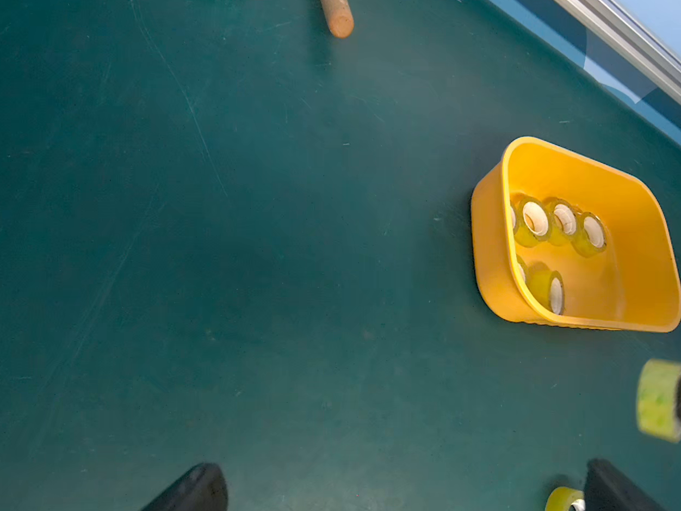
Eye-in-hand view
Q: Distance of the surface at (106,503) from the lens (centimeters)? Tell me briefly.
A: Looks like 21.9 centimetres.
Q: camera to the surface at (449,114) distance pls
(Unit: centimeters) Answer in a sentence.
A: That's 36.6 centimetres.
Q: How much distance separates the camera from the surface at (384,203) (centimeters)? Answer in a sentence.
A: I'd say 31.5 centimetres.
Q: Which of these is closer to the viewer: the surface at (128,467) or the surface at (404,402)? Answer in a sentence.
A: The surface at (128,467) is nearer.
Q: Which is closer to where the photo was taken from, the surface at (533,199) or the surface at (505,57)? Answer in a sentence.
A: The closer one is the surface at (533,199).
